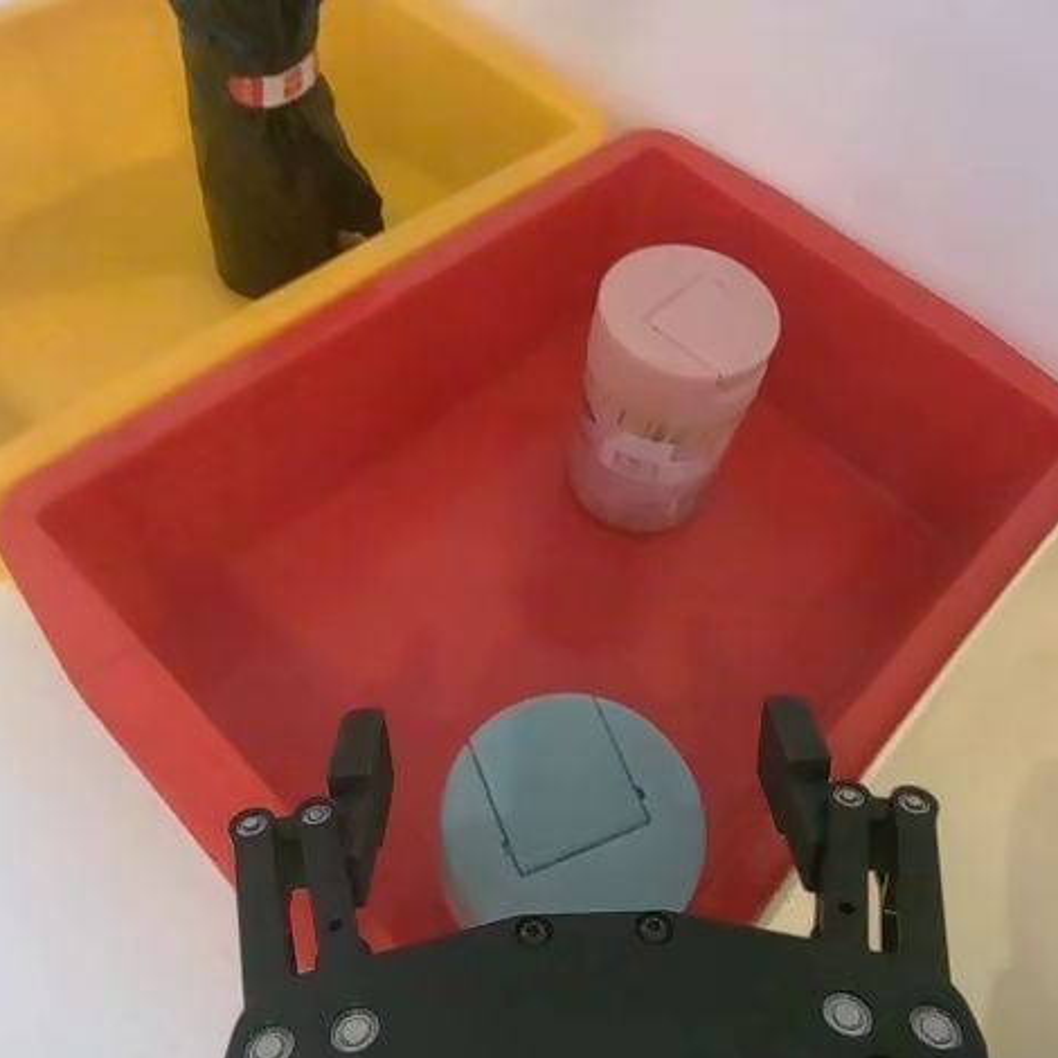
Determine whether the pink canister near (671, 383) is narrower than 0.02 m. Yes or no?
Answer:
no
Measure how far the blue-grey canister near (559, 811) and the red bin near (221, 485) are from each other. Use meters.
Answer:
0.136
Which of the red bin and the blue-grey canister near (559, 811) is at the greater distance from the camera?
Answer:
red bin
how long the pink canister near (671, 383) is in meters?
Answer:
0.087
